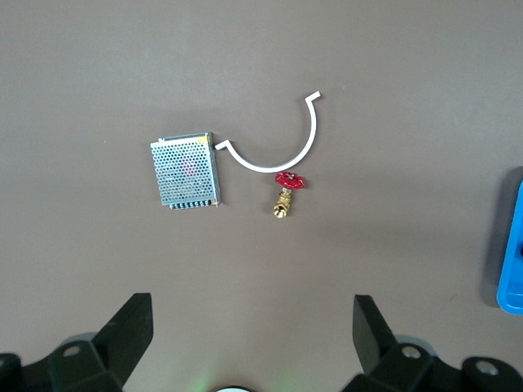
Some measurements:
Lining my fingers up with the white curved clip takes a sideways move of 75 millimetres to the left.
Looking down the gripper's axis, the fingertips are behind the white curved clip by 433 millimetres.
Relative to where the jaws point in the wrist view, the white curved clip is 93 millimetres up.
